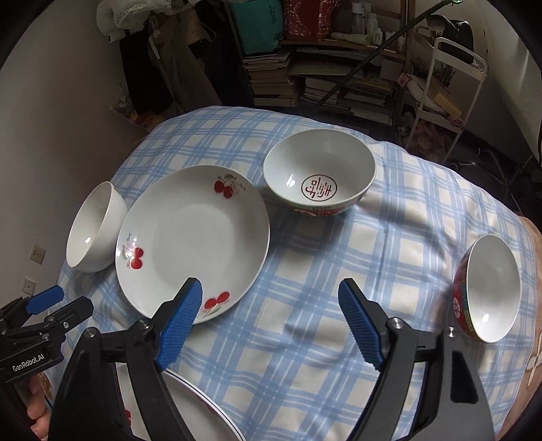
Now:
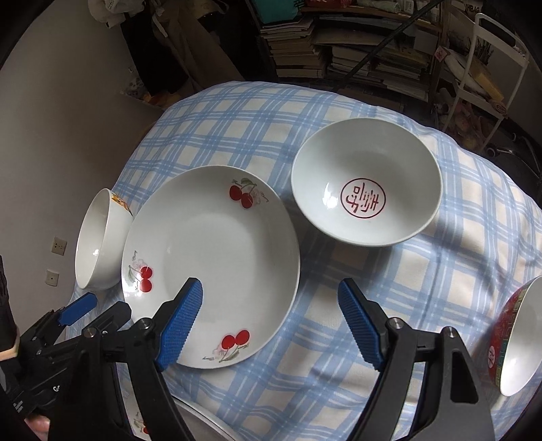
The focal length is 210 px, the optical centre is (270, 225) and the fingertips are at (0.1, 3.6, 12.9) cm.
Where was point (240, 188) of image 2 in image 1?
[223, 183]
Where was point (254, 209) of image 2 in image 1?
[234, 198]
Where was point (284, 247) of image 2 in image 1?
[257, 222]
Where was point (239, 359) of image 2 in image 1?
[221, 311]
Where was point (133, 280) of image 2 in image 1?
[126, 257]
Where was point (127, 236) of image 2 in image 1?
[122, 222]
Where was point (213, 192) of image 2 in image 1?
[200, 187]
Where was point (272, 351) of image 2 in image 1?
[250, 307]
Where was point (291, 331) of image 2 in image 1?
[265, 287]
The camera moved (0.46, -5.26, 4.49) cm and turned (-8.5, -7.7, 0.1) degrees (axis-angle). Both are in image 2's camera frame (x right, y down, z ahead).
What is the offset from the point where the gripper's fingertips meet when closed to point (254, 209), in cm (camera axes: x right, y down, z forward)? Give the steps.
In image 1: (234, 198)
Lens distortion: small
Corrected for the turn = (234, 198) rotated by (8.5, 7.7, -0.1) degrees = (262, 166)
Disparity in y = 166 - 209 = -43 px
Pixels from centre = 166 - 225 = -59 px
Depth = (focal length * move down - pixels from centre * move ahead) / disparity = (210 * (-5.26) - (-59) * 4.49) / (-43) = (-1104.6 - (-264.91)) / (-43) = -839.69 / (-43) = 19.5 cm
Right of the camera = (x - centre x) * depth / focal length = (254 - 270) * 19.5 / 210 = -1.5 cm
Down from the camera = (y - centre y) * depth / focal length = (209 - 225) * 19.5 / 210 = -1.5 cm
Offset = (right, down, depth) - fingertips = (-1.5, -1.5, 19.5) - (0.1, 3.6, 12.9) = (-1.6, -5.1, 6.6) cm
Would closing now pinch that exact spot? no
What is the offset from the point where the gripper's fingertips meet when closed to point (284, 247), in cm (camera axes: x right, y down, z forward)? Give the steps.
In image 1: (257, 222)
Lens distortion: small
Corrected for the turn = (257, 222) rotated by (8.5, 7.7, -0.1) degrees = (285, 190)
Disparity in y = 190 - 247 = -57 px
Pixels from centre = 190 - 225 = -35 px
Depth = (focal length * move down - pixels from centre * move ahead) / disparity = (210 * (-5.26) - (-35) * 4.49) / (-57) = (-1104.6 - (-157.15)) / (-57) = -947.45 / (-57) = 16.6 cm
Right of the camera = (x - centre x) * depth / focal length = (284 - 270) * 16.6 / 210 = 1.1 cm
Down from the camera = (y - centre y) * depth / focal length = (247 - 225) * 16.6 / 210 = 1.7 cm
Offset = (right, down, depth) - fingertips = (1.1, 1.7, 16.6) - (0.1, 3.6, 12.9) = (1.0, -1.9, 3.7) cm
Would closing now pinch that exact spot? no
